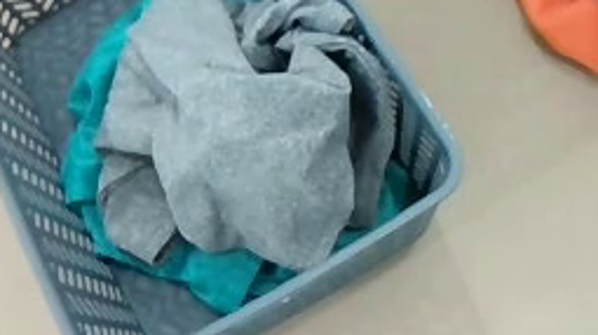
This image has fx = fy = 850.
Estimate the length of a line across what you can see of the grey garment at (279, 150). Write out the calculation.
Physical span ~ 17.3 cm
Endpoints: (109, 101), (380, 179)
Apparent span = sqrt((380 - 109)**2 + (179 - 101)**2) = 282 px
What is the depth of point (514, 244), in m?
0.53
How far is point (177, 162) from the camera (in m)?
0.46
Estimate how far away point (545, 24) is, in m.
0.56
